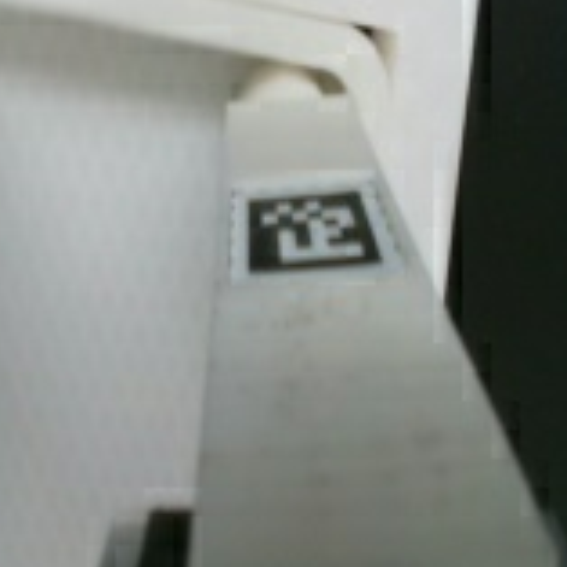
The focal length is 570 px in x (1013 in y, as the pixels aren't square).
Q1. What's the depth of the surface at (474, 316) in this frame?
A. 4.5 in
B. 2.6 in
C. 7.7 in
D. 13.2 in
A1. C

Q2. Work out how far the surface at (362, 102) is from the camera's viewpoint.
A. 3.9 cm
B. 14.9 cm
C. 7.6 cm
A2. B

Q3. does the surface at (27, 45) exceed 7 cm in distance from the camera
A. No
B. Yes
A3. B

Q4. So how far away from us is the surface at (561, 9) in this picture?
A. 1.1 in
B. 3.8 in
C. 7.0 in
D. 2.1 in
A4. C

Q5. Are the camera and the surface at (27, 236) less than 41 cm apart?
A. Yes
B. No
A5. A

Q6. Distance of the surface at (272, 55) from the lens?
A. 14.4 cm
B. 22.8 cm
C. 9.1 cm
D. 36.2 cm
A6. A

